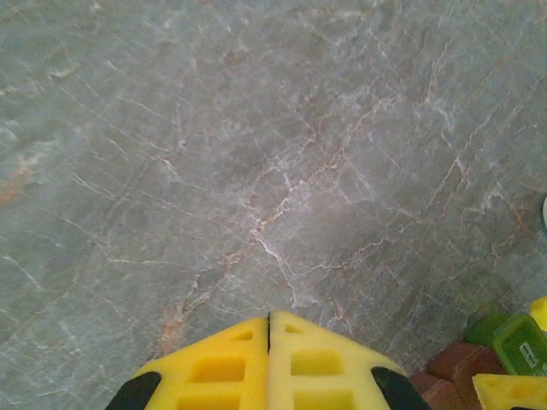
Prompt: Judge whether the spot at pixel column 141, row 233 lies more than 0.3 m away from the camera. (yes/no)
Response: no

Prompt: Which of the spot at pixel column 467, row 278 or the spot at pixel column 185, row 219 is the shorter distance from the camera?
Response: the spot at pixel column 185, row 219

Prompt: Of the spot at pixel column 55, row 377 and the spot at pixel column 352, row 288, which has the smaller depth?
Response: the spot at pixel column 55, row 377

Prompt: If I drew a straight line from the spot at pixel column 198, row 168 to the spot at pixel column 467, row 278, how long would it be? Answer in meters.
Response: 0.168 m

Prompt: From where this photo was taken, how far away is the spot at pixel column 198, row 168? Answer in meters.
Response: 0.176 m

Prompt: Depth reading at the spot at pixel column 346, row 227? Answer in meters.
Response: 0.187 m

